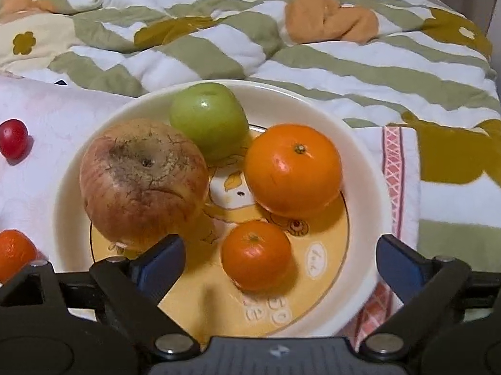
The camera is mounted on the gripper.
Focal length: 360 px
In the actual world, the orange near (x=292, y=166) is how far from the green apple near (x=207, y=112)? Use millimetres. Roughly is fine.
64 mm
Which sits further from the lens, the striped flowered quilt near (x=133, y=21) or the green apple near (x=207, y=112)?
the striped flowered quilt
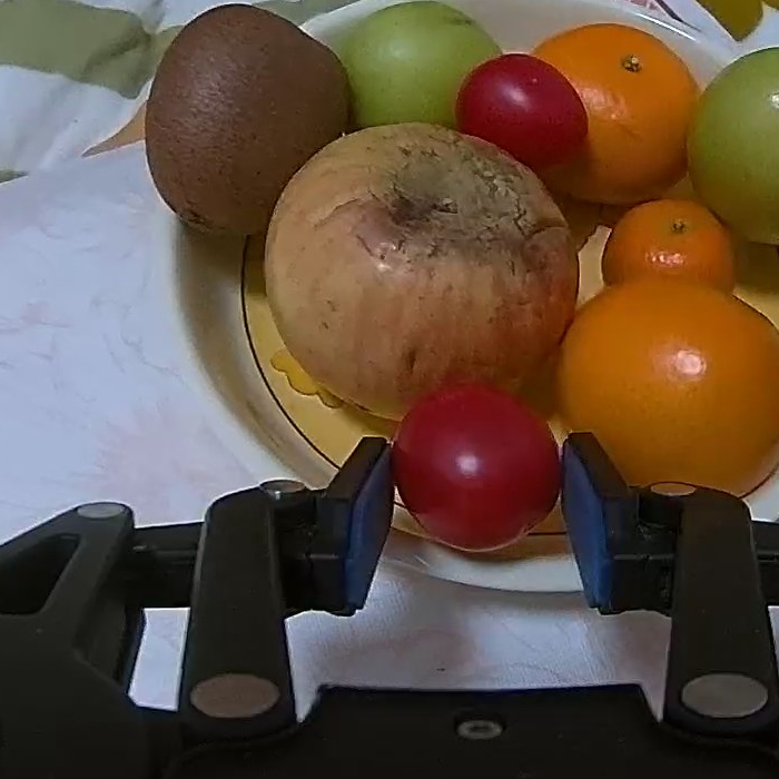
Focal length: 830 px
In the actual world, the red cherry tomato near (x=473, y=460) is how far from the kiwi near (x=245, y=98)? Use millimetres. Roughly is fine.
109 mm
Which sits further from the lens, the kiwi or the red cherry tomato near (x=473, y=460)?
the kiwi
